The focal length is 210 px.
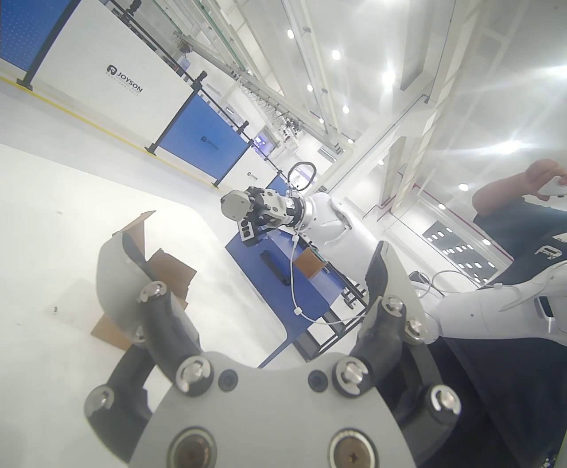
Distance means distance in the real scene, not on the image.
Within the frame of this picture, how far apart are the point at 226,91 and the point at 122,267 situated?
6953 mm

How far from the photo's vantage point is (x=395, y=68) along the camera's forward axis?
4.499 meters

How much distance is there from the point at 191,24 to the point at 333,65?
3621 mm

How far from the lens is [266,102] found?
608.1 centimetres

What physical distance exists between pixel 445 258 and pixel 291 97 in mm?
7019

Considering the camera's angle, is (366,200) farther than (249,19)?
Yes

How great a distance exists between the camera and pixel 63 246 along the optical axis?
326mm

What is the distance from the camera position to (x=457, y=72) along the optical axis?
14.115 ft

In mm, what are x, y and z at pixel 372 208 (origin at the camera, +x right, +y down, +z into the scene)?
(3518, -908, 7629)

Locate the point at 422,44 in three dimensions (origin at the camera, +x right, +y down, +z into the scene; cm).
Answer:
(319.0, -412.6, 422.0)

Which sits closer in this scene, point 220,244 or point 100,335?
point 100,335

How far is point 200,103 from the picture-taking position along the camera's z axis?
9.977 ft

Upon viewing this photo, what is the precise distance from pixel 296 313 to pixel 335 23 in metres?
5.996

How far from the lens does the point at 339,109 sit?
6.119m

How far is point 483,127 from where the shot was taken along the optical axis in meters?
4.537

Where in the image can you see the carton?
[170, 270]

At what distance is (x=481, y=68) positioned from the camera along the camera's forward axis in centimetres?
389.1

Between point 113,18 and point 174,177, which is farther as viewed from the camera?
point 174,177
